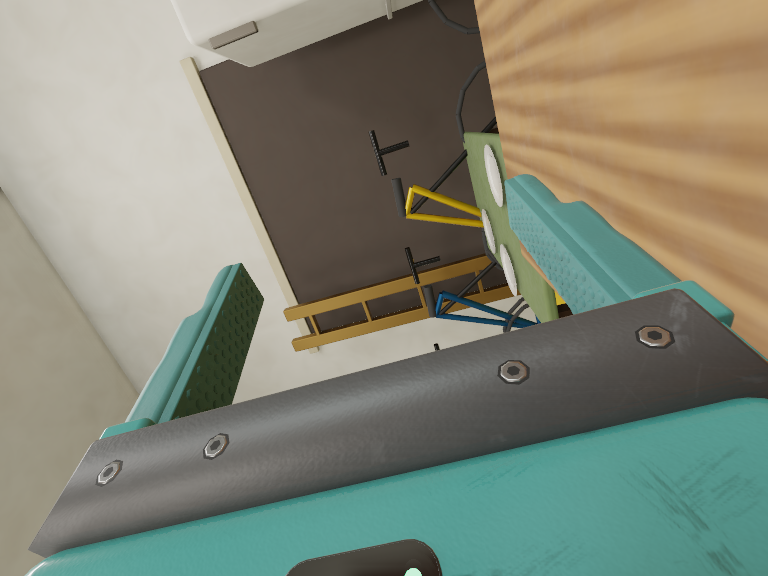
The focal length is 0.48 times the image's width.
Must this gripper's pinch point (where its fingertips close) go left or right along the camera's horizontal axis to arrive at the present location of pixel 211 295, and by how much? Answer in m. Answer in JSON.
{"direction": "left", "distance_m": 0.058}

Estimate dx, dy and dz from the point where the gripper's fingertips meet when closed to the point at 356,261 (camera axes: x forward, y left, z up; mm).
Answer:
(3332, 246, 223)

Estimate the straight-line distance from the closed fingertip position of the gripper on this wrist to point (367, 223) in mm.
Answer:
3241

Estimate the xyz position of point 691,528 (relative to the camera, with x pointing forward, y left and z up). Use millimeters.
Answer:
(38, -30, -24)

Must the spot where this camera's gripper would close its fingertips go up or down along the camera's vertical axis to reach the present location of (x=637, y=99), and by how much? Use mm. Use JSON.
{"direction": "up", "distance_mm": 149}

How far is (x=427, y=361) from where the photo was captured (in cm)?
6.5

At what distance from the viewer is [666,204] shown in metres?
0.339

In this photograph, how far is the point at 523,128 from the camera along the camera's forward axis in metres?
0.686

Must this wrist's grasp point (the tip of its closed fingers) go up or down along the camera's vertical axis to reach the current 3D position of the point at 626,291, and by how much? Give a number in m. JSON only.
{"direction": "down", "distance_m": 0.018}

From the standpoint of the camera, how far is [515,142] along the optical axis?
76.2cm

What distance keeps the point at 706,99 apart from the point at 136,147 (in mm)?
3886

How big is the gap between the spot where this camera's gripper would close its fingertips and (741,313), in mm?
302

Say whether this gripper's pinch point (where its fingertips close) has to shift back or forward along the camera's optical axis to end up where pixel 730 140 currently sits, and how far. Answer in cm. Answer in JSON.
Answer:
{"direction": "forward", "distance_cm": 10.2}

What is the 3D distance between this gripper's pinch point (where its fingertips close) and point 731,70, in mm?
263

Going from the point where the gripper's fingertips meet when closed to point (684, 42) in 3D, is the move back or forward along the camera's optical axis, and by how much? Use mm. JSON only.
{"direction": "forward", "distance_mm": 118}

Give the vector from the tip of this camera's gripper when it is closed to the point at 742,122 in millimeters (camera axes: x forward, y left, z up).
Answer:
(89, -228, 86)

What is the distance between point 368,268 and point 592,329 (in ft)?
11.330

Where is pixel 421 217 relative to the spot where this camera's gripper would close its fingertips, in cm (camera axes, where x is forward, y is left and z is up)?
(223.4, -23.6, 42.1)

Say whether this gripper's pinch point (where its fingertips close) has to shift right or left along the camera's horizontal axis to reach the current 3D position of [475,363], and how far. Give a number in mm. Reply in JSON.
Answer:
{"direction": "right", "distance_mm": 18}

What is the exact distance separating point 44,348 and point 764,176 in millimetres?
4578
